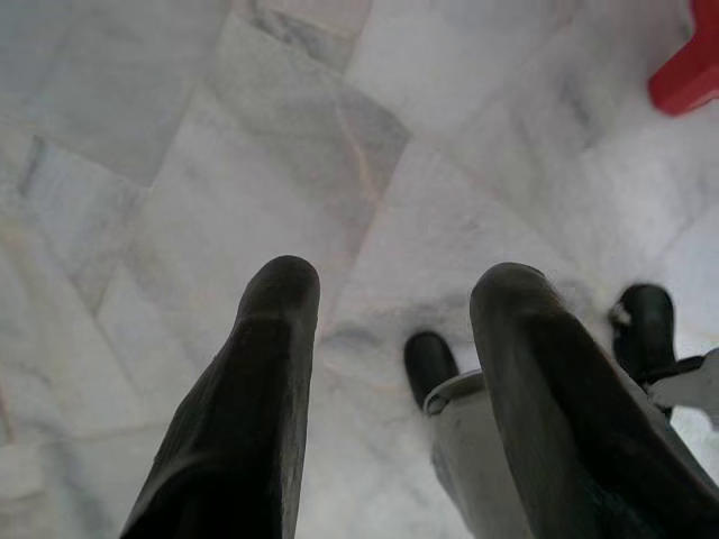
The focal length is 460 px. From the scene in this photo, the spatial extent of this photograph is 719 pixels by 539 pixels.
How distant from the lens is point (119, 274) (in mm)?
692

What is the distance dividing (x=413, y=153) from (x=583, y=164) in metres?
0.234

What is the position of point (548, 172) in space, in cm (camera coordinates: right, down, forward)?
(25.7, -13.7, 63.0)

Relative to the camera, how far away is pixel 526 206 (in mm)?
633

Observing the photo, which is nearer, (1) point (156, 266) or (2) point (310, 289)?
(2) point (310, 289)

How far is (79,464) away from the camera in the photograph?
27.57 inches

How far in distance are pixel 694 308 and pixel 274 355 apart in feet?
2.358

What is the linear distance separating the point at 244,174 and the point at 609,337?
0.565 m

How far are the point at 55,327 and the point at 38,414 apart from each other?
0.139m

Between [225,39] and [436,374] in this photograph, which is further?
[225,39]

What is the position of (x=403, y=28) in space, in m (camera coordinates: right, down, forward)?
(0.058, -0.347, 0.649)

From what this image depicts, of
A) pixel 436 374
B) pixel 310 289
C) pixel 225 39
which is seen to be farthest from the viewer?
pixel 225 39

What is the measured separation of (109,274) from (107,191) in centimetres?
12.7

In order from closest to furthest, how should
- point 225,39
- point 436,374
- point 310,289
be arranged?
point 310,289, point 436,374, point 225,39

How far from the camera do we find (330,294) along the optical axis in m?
0.658

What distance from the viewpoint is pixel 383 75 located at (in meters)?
0.651

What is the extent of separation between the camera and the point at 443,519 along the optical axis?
64.9 centimetres

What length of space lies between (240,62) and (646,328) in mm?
675

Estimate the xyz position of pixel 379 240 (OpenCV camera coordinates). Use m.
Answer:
(0.022, -0.043, 0.651)

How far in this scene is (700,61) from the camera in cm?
52.8

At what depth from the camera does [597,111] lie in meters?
0.625

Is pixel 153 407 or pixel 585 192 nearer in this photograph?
pixel 585 192

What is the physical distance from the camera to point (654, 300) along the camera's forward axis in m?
0.599
